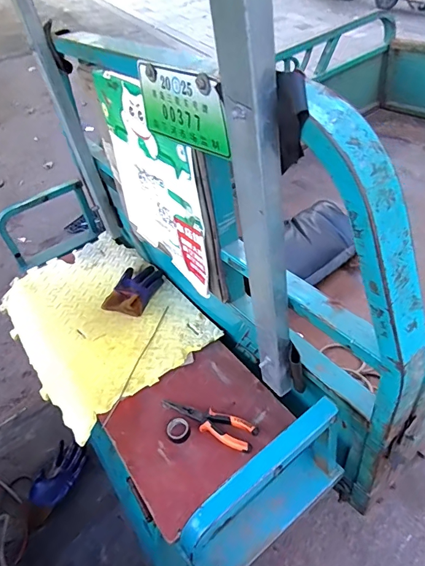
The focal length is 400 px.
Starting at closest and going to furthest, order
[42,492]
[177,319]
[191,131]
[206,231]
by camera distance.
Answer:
[191,131] < [206,231] < [177,319] < [42,492]

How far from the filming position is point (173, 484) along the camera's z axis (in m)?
0.69

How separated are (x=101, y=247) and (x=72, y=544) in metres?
0.80

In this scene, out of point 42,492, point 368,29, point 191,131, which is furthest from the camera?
point 368,29

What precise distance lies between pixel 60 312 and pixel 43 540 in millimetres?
587

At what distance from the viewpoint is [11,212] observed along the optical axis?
3.808 ft

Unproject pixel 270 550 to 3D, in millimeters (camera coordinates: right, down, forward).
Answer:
(181, 833, 1240)

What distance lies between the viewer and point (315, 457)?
68.4 cm

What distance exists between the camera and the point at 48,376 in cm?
93.8

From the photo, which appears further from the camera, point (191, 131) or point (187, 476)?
point (187, 476)

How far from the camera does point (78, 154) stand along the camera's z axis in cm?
104.4

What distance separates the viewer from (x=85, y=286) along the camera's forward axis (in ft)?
3.60

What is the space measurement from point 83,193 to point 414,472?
1445mm

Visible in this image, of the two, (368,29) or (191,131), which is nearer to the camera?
(191,131)

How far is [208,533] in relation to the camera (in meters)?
0.49

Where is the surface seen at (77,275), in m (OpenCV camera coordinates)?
(-0.387, -0.022, 1.137)

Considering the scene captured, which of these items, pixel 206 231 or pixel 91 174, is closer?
pixel 206 231

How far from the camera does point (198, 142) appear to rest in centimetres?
53.3

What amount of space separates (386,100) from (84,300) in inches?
65.25

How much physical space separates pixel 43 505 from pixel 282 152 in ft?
3.69

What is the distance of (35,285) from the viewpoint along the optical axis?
1135 millimetres

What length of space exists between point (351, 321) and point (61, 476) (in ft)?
3.23

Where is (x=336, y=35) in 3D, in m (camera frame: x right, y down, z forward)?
(0.485, -0.966, 1.553)
